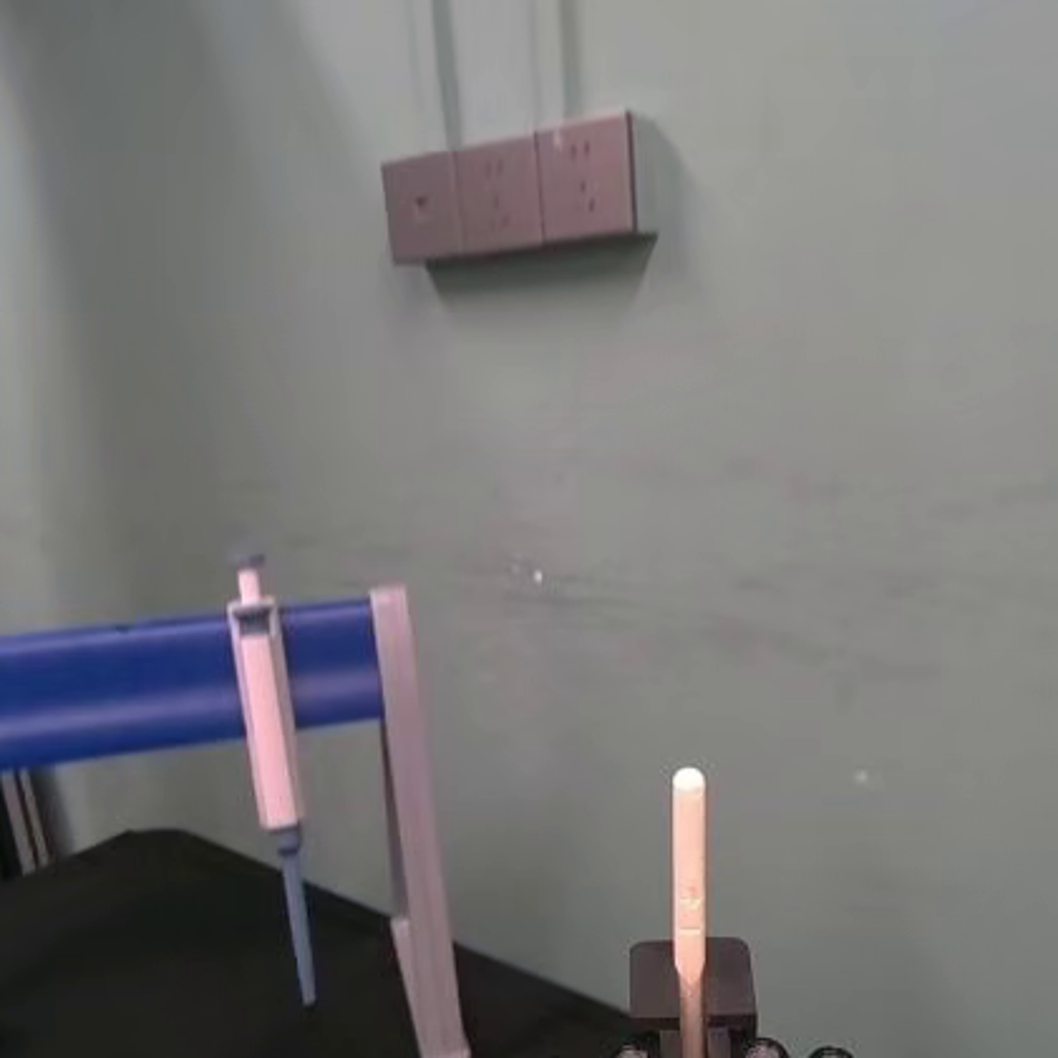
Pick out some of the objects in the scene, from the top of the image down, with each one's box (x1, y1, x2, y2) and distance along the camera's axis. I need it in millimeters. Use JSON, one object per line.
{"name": "pink electrical socket", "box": [537, 113, 652, 242], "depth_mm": 767}
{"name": "pink electrical socket", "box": [453, 136, 542, 254], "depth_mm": 818}
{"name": "pink electrical socket", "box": [383, 151, 464, 264], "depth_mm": 858}

